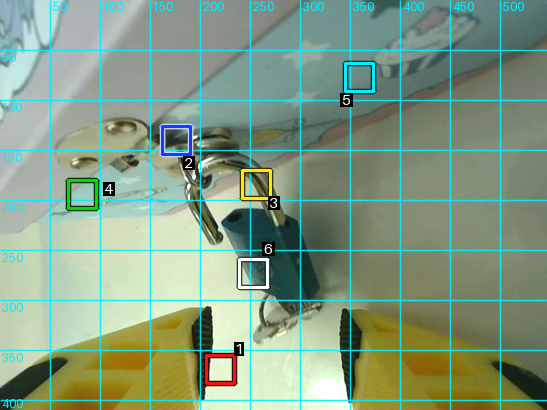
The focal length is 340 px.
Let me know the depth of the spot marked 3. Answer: 8.2 cm
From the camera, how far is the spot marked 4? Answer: 9.9 cm
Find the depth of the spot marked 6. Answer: 9.9 cm
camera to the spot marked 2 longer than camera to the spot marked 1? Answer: No
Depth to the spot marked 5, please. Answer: 6.7 cm
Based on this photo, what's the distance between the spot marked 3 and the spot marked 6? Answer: 3.1 cm
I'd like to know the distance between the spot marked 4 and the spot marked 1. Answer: 8.9 cm
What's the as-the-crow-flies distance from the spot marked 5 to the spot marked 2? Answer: 4.2 cm
